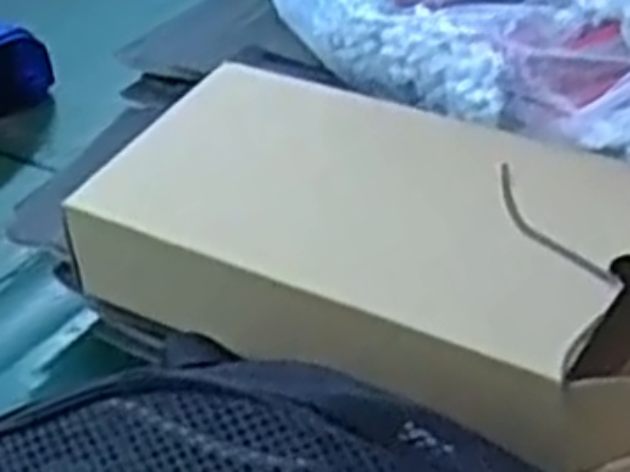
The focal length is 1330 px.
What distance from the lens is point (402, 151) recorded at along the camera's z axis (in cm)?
56.3

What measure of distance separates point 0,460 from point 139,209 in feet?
0.461

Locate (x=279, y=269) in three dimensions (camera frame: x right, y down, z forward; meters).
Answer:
(-0.014, 0.013, 0.522)

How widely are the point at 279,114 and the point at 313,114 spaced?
0.050ft

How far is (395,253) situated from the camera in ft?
1.689

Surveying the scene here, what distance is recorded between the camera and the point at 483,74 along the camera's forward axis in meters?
0.573

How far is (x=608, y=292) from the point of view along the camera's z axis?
0.483 metres

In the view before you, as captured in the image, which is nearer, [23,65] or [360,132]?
[360,132]

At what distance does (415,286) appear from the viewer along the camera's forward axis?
0.500 metres

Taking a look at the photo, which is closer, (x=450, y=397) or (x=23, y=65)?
(x=450, y=397)

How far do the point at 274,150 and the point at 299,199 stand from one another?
36 millimetres

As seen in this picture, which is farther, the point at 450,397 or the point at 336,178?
the point at 336,178

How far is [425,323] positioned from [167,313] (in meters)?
0.135

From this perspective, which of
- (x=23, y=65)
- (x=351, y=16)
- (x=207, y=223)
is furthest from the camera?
(x=23, y=65)

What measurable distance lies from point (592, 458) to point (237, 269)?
0.503 ft

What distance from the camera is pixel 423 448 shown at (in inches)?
17.43

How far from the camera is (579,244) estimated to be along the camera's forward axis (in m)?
0.504

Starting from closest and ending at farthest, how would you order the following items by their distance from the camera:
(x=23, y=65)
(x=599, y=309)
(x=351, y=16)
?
1. (x=599, y=309)
2. (x=351, y=16)
3. (x=23, y=65)

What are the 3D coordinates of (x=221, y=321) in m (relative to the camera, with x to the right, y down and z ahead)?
(-0.039, 0.036, 0.559)

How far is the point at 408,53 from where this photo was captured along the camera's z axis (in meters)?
0.599

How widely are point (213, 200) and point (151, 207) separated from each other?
2.6cm

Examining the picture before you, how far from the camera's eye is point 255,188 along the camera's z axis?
0.557 metres

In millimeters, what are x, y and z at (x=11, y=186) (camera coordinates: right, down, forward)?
(-176, -28, 759)
